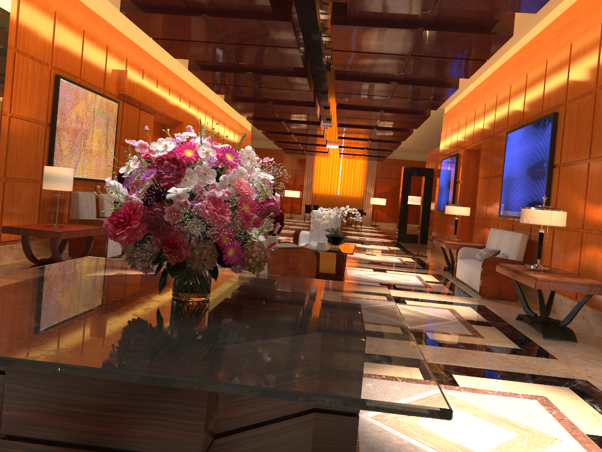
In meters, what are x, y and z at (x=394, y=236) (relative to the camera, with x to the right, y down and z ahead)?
(3.57, 1.21, 19.82)

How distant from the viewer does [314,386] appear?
3.77 feet

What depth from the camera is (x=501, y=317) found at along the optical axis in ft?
19.5

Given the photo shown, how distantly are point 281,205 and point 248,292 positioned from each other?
26.9 m

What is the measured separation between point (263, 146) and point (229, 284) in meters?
27.2

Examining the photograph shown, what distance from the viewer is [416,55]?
7338 millimetres

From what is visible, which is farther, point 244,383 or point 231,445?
point 231,445

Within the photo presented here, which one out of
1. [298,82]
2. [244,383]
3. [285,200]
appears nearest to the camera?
[244,383]

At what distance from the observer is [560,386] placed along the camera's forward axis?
364 cm

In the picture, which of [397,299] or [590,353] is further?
[397,299]

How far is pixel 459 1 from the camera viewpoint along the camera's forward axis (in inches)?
208

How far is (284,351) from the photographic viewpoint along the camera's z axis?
1392 mm

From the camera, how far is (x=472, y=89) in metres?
12.1

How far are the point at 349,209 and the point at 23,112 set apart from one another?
4.62m

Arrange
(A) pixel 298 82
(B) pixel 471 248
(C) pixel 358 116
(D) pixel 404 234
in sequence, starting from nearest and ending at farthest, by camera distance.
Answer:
(B) pixel 471 248, (A) pixel 298 82, (C) pixel 358 116, (D) pixel 404 234

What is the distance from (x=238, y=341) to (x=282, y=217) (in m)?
0.60

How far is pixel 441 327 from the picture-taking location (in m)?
5.17

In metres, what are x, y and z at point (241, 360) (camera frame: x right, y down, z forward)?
(-0.15, 0.38, 1.28)

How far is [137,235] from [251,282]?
0.82 meters

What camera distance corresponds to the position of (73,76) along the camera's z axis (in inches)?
309

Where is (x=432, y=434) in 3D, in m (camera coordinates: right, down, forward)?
(0.68, 1.18, 2.70)

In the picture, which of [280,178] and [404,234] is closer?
[404,234]

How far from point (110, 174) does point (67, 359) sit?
338 inches
